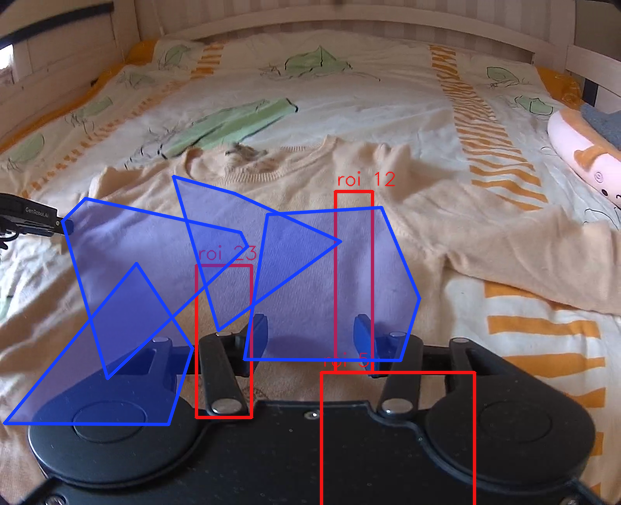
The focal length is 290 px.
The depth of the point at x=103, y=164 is 40.6cm.
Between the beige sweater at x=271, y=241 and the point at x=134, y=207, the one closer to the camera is the beige sweater at x=271, y=241.
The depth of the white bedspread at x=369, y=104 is 45.0cm.
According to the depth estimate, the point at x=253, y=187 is 25.3cm from the camera.
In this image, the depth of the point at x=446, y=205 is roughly 23.0cm.
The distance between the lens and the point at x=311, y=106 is 45.2cm.
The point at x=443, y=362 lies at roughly 8.4cm from the camera.
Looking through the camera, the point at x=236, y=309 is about 16.7cm away.
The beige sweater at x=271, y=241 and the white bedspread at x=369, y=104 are 37.2cm apart.
